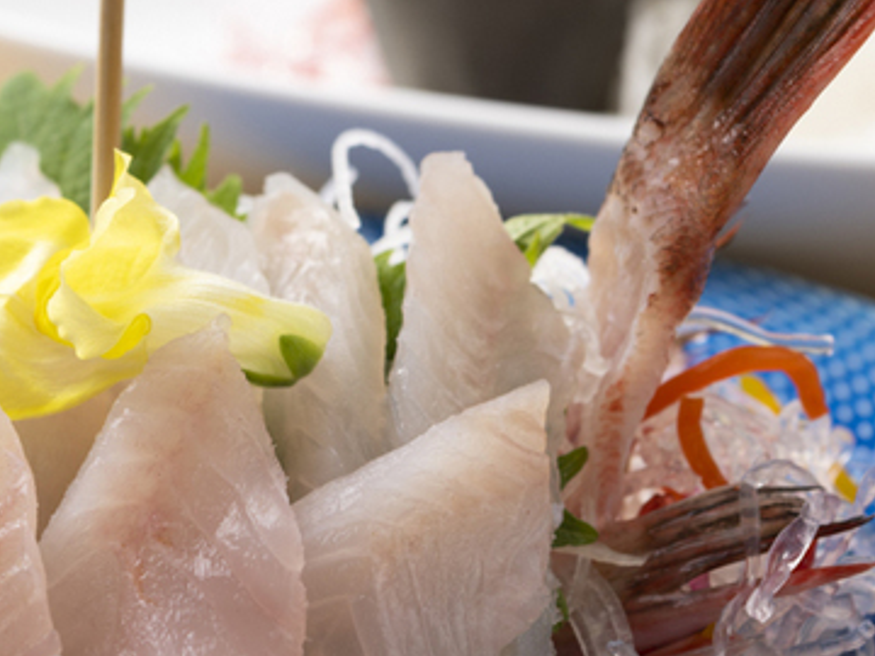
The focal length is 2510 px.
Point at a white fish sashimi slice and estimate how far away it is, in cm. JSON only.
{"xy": [353, 348], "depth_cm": 24.0}
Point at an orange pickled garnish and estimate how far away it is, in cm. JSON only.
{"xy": [740, 368], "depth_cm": 26.3}
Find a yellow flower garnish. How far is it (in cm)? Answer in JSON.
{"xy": [93, 307], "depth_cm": 22.3}
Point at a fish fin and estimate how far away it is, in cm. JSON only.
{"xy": [781, 23], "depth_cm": 23.3}
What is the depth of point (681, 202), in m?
0.238
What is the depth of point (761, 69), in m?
0.234
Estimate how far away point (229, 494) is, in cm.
22.4
